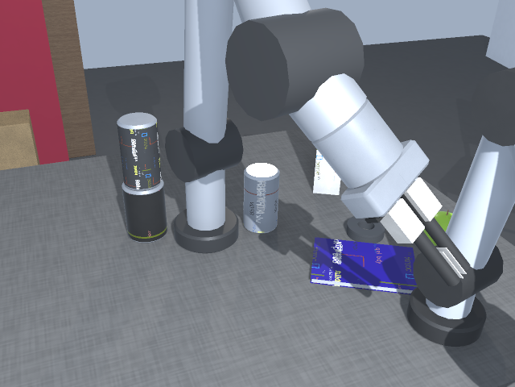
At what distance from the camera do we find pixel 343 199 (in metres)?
0.545

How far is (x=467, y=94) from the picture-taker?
4.554 metres

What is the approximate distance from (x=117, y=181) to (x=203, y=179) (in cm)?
34.9

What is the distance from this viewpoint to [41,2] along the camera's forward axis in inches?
107.81

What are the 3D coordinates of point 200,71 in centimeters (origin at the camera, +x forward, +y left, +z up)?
(79.5, 8.5, 18.3)

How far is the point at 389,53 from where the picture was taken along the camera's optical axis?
563.8cm

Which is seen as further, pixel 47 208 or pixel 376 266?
pixel 47 208

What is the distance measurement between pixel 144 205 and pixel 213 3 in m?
0.371

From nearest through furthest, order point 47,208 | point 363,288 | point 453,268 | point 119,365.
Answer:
point 453,268 < point 119,365 < point 363,288 < point 47,208

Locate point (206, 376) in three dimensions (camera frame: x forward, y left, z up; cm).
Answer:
(71.4, 6.9, -24.7)

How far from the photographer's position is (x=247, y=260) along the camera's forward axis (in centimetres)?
93.9

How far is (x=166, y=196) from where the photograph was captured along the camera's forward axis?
1.124 meters

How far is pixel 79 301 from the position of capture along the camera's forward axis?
2.741ft

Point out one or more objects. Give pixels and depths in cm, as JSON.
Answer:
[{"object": "book", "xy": [363, 265], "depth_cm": 91.6}]

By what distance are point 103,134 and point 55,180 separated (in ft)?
8.520

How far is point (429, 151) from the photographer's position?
3538 millimetres

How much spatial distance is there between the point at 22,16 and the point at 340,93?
271.9cm
